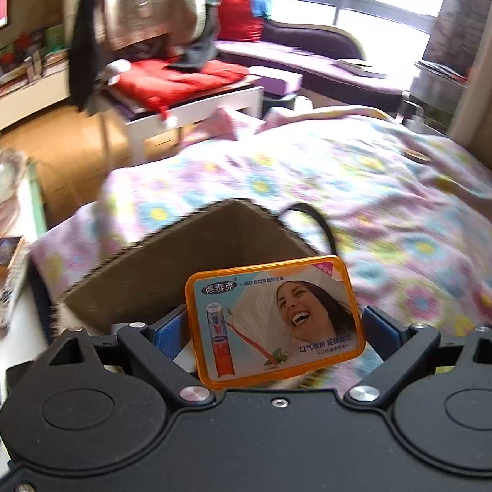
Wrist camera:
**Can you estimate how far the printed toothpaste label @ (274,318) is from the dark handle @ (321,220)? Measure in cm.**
12.0 cm

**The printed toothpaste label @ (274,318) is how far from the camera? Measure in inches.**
5.2 in

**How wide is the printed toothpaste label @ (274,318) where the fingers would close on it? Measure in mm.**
48 mm

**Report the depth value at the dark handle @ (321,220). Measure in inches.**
9.2 in

